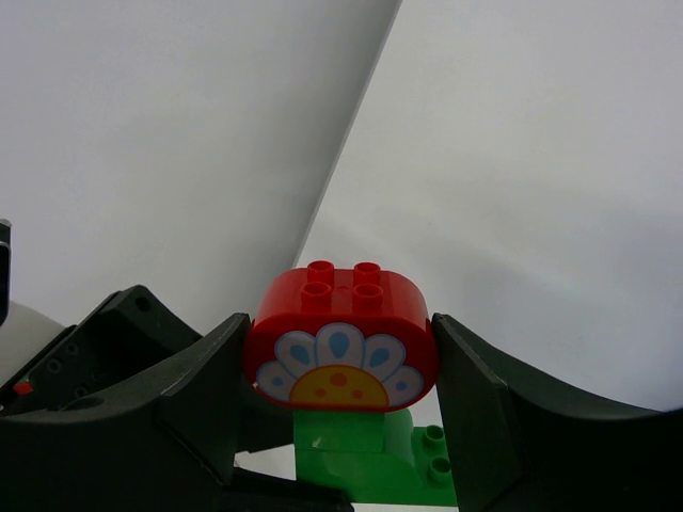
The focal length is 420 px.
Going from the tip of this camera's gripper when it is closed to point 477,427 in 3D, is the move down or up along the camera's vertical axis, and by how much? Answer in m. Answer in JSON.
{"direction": "down", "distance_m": 0.017}

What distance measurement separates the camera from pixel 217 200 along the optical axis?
0.544 metres

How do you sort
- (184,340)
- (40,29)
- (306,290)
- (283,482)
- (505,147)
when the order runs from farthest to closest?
(40,29)
(505,147)
(184,340)
(283,482)
(306,290)

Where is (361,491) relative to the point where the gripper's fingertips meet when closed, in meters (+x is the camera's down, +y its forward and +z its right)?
(0.063, 0.005, 0.007)

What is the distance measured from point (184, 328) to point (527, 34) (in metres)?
0.350

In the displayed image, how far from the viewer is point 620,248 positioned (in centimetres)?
27.8

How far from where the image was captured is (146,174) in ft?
1.572

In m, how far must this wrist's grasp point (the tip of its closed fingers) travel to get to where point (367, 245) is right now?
0.296

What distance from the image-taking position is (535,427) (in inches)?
2.69

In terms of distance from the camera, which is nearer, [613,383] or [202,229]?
[613,383]

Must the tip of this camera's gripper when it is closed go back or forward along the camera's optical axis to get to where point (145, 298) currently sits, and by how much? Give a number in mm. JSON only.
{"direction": "forward", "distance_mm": 47}

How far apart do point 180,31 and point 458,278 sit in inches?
14.93

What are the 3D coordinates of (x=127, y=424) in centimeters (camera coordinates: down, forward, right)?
(2.4, 6.1, -3.3)

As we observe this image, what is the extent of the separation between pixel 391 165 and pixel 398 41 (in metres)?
0.142

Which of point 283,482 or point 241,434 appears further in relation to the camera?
point 241,434

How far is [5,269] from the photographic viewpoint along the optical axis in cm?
15.6

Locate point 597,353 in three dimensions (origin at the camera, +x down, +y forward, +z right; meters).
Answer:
(0.062, 0.278, 0.166)

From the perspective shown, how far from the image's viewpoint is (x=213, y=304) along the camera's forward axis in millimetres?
613

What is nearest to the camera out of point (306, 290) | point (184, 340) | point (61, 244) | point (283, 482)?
point (306, 290)

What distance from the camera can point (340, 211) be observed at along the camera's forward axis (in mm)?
479

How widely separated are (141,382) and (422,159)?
362mm

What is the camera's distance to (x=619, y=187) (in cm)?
28.3

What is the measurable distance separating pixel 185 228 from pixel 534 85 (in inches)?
16.66

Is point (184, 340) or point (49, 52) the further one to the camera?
point (49, 52)

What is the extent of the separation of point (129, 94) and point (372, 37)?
320mm

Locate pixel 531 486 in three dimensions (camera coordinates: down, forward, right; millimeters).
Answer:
(38, 70, 31)

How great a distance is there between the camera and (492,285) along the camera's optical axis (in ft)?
1.109
